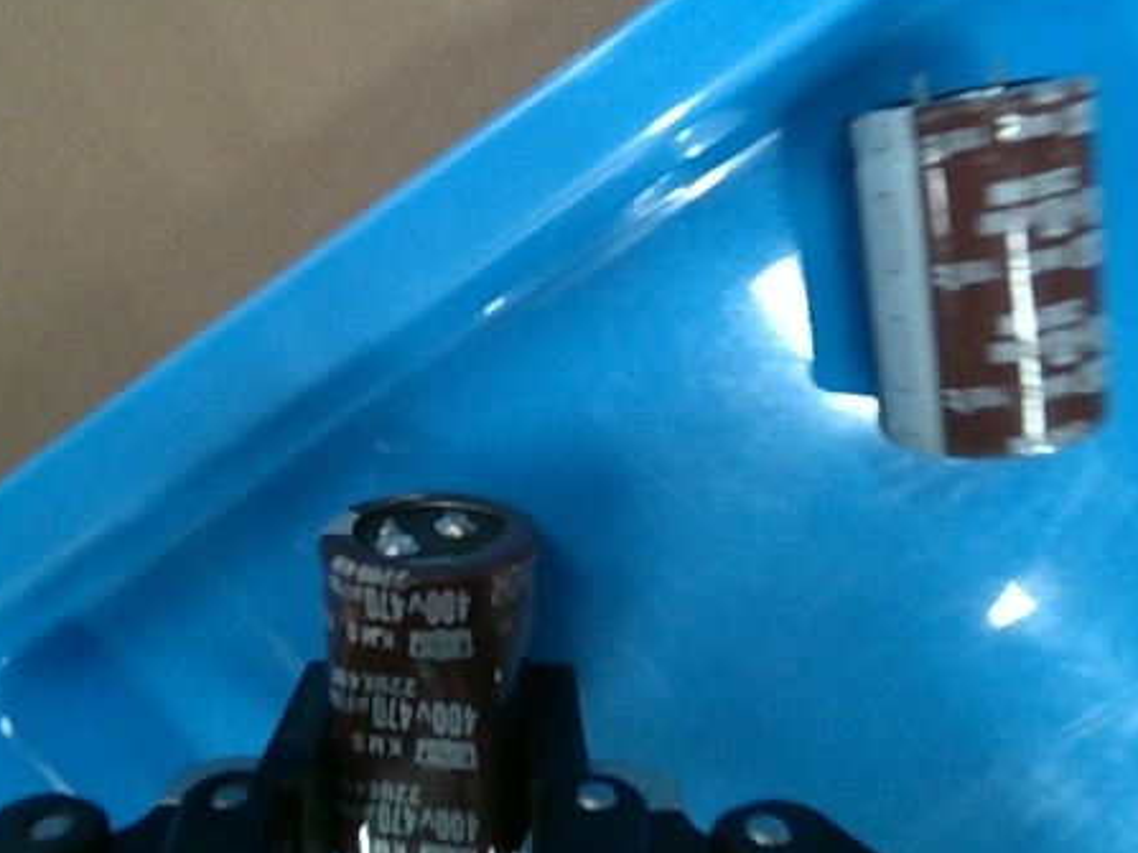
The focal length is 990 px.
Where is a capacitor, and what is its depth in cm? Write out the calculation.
Location: (426, 599)
Opposite edges: (332, 732), (512, 732)
Apparent size = 512 − 332 = 180 px
Actual size ≈ 2.5 cm
Distance = focal length × actual size / apparent size = 990 × 2.5 / 180 = 13.8 cm
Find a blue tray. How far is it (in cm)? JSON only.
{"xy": [1027, 670], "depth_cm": 16.4}
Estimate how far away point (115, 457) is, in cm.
12.3
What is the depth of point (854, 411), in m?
0.152
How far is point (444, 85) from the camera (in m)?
0.144
